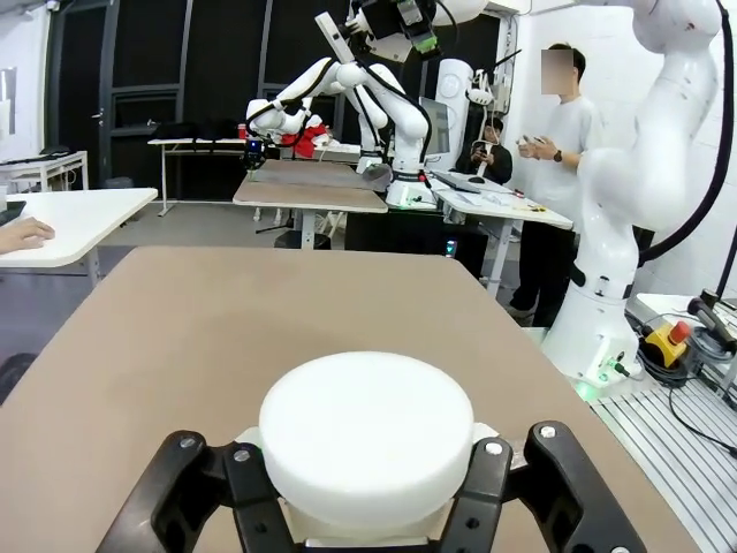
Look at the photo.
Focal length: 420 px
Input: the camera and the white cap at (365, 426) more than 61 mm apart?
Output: Yes.
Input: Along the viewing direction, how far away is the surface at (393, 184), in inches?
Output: Estimated at 68.0 in.
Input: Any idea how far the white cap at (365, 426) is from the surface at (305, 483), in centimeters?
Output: Best guess: 2.0 cm.
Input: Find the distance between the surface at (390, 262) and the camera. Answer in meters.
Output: The surface at (390, 262) sits about 0.705 m away.
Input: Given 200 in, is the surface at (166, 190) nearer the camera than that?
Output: Yes.
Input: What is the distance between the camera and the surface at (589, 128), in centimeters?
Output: Looks like 178.5 cm.
